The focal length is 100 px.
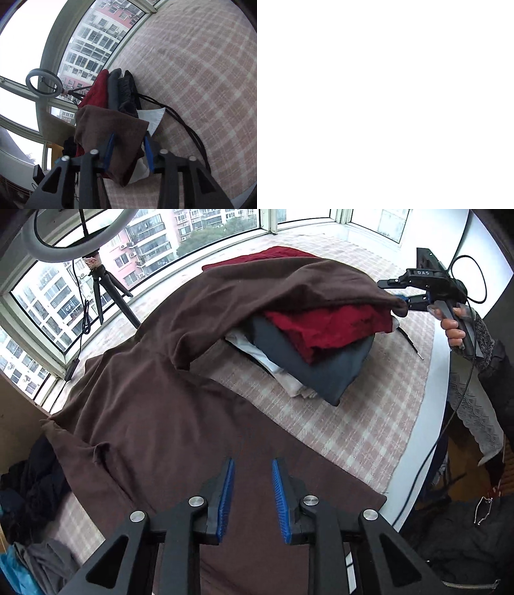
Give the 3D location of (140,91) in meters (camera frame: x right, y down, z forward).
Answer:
(0.033, -0.041, 0.265)

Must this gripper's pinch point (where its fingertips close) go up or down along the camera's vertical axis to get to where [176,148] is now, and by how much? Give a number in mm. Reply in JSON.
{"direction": "down", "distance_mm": 35}

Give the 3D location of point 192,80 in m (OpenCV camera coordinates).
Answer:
(0.120, -0.050, 0.152)

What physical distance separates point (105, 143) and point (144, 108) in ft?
0.512

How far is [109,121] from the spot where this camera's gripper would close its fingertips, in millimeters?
33

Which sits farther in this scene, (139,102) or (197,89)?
(139,102)

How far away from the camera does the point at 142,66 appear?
0.957ft

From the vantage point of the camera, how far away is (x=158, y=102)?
20.0 centimetres

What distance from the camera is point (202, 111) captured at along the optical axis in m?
0.127

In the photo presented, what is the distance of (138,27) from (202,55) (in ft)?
1.494

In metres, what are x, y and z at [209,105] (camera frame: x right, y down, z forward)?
(0.129, -0.003, 0.118)

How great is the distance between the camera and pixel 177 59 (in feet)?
0.617

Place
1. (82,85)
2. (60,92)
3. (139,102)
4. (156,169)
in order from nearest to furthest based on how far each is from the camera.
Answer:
(156,169)
(139,102)
(60,92)
(82,85)

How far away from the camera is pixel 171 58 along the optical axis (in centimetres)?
20.4

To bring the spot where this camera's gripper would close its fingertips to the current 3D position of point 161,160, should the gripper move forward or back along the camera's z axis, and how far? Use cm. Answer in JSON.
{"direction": "back", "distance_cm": 5.7}

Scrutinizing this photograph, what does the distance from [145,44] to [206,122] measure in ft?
1.108

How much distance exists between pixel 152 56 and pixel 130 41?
26.7cm

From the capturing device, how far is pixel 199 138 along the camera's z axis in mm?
117

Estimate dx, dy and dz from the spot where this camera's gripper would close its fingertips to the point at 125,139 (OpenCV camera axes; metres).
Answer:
(-0.005, 0.003, -0.011)

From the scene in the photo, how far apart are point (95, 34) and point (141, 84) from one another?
0.492 m

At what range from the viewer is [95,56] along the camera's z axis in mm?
561

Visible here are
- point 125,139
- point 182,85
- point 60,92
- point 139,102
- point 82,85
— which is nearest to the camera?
point 125,139

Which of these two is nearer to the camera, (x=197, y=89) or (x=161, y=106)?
(x=197, y=89)

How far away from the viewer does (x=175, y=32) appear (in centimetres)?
20.8

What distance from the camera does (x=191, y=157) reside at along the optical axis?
6.6 centimetres

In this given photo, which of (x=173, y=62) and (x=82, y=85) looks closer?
(x=173, y=62)

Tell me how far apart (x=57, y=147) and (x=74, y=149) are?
1.786 ft
